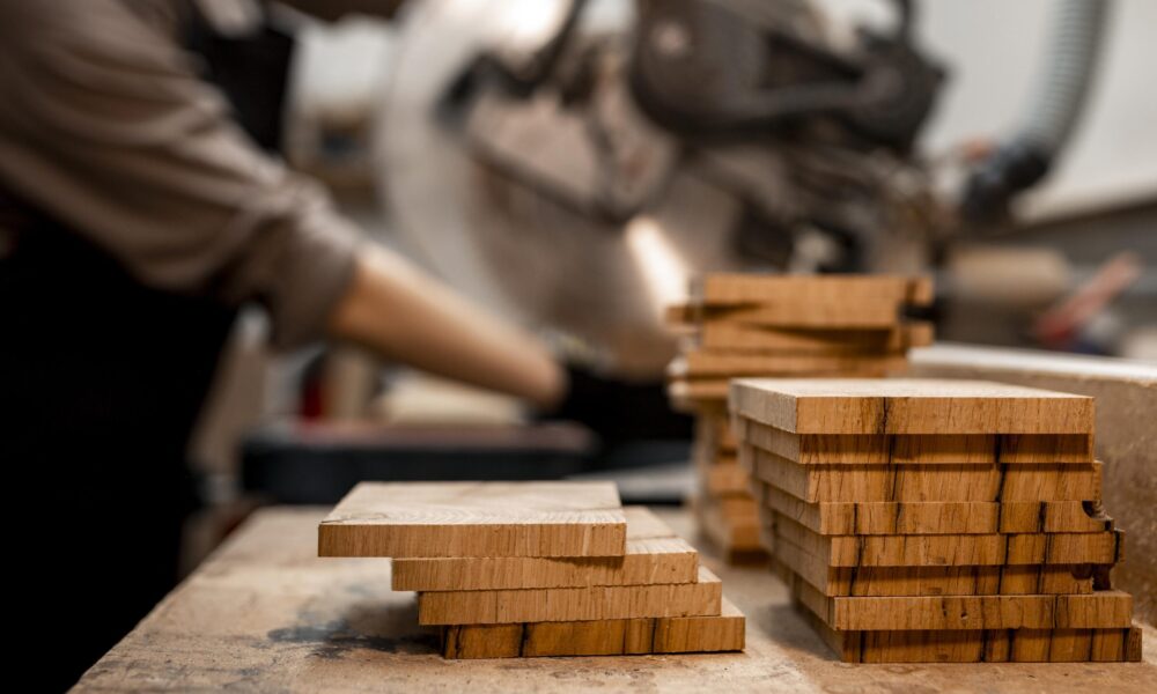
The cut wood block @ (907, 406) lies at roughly 44.1 cm from the camera.
